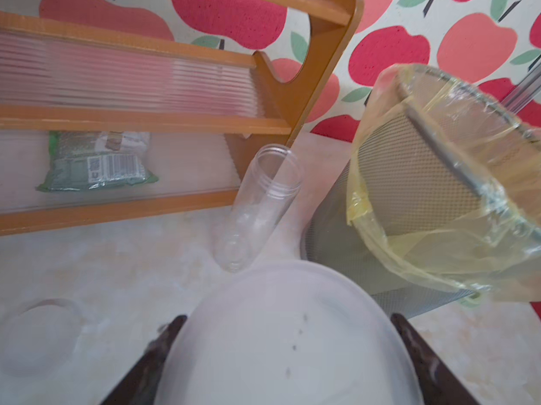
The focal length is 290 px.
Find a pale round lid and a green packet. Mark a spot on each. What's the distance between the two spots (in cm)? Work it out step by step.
Pale round lid: pixel (289, 353), depth ≈ 7.4 cm
Green packet: pixel (94, 160), depth ≈ 34.8 cm
Gap across the image ≈ 24.0 cm
Depth gap = 34.8 − 7.4 = 27.4 cm
Distance = √(gap across the image² + depth gap²) = √(24.0² + 27.4²) = 36.4 cm
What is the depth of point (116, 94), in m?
0.278
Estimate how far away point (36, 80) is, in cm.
25.0
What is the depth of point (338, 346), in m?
0.076
